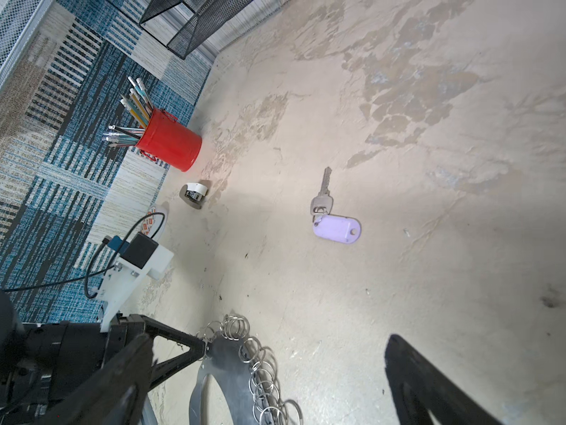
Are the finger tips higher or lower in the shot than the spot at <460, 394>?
In the shot, the finger tips appear higher than the spot at <460, 394>.

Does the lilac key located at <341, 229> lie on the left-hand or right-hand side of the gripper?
From what I can see, right.

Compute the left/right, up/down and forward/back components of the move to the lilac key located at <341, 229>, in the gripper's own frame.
It's 2.7in to the right, 1.1in down and 5.3in forward in the gripper's frame.

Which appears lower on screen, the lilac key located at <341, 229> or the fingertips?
The fingertips are lower in the image.

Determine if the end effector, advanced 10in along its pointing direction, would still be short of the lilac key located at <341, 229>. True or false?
False

